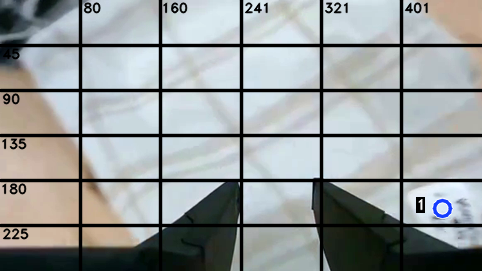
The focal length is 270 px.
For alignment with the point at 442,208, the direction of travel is right.
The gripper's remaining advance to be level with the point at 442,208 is 2.0 inches.
